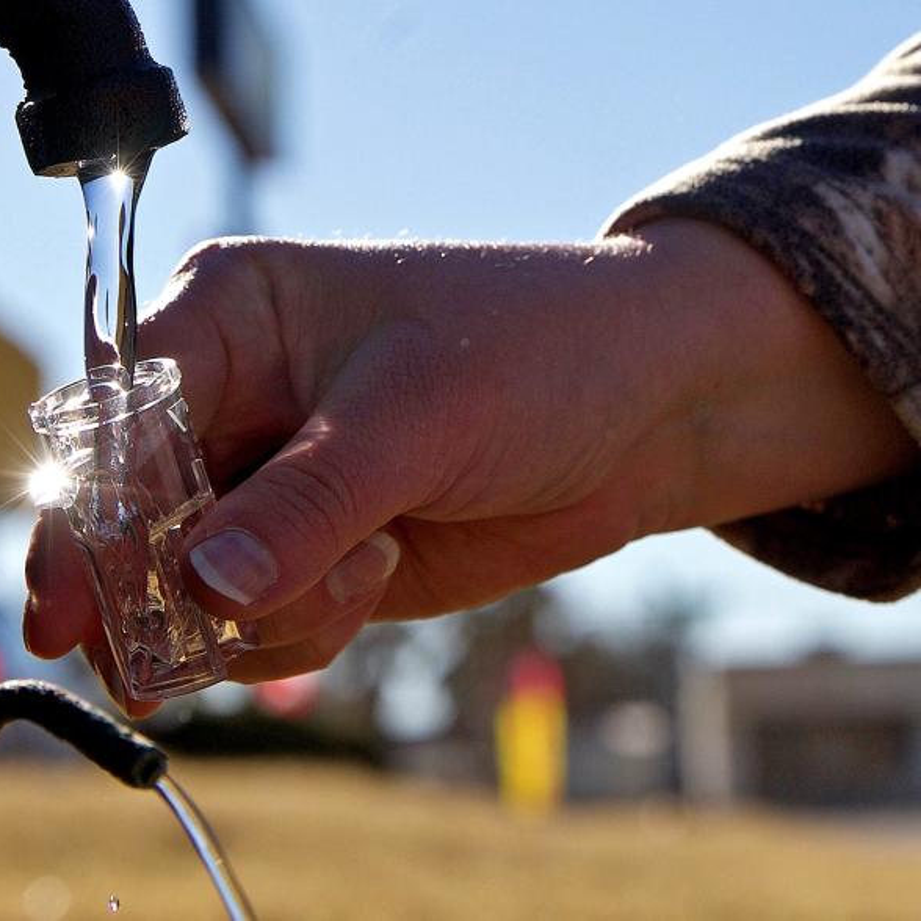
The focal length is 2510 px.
the clear glass cup span across:
1 inch
